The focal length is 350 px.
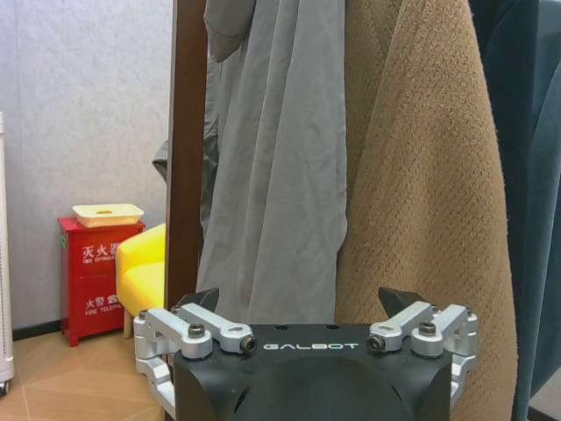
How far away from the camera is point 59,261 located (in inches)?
55.92

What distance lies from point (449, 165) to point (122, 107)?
1496mm

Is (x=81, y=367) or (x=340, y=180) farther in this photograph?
(x=81, y=367)

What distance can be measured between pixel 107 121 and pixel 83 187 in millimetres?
289

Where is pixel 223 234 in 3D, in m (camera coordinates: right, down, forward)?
(-0.051, 0.017, 0.303)

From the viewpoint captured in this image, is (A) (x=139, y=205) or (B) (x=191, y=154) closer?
(B) (x=191, y=154)

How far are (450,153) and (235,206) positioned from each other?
6.62 inches

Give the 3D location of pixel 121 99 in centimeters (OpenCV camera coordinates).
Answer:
(-67.0, -48.0, 142.4)

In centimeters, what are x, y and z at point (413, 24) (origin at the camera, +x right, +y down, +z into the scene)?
(8.8, -12.8, 22.9)

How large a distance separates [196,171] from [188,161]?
1.4cm

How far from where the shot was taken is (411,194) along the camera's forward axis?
0.751 ft

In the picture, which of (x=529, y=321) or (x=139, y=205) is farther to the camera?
(x=139, y=205)

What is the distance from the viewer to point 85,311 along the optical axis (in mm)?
1390

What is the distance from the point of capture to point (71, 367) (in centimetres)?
128.3

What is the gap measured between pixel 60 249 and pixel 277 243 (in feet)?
4.964

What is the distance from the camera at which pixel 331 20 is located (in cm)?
19.6

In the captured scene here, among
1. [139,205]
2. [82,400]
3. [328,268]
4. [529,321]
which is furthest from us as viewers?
[139,205]

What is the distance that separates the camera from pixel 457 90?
222 mm

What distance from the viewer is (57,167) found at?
134.9cm

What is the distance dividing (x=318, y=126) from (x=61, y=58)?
4.847ft

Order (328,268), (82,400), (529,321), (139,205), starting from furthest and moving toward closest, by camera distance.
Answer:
(139,205)
(82,400)
(529,321)
(328,268)

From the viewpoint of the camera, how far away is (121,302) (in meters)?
1.418

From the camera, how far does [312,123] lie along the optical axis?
198 mm
